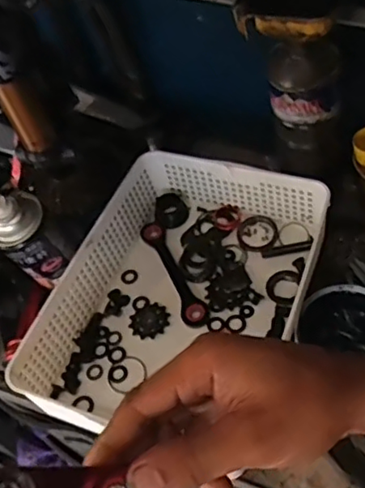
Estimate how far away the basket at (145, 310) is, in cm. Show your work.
Opposite edges: (260, 169), (93, 433)
Physical size ≈ 34.5 cm
Apparent size = √((260 - 93)² + (433 - 169)²) = 312 px
Focal length ≈ 580 px
Depth = focal length · physical size / apparent size = 580 · 34.5 / 312 = 64.1 cm
